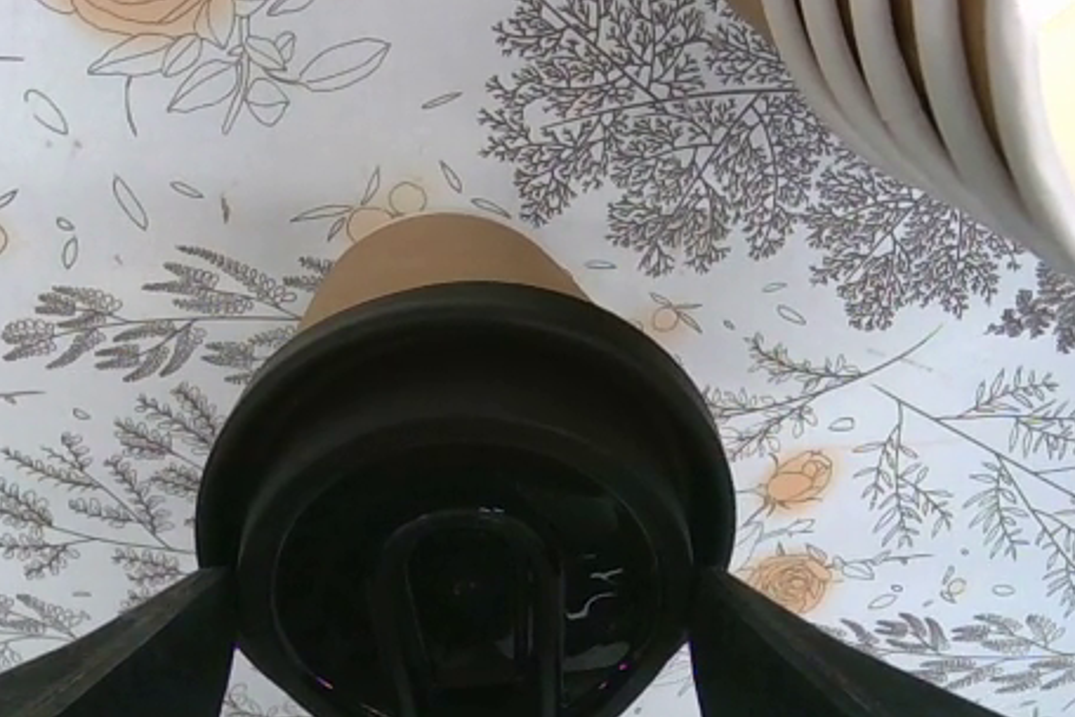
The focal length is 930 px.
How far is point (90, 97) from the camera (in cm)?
19.9
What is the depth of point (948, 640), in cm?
30.4
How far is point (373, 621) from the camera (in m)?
0.140
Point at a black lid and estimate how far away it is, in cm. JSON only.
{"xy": [467, 489], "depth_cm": 12.9}
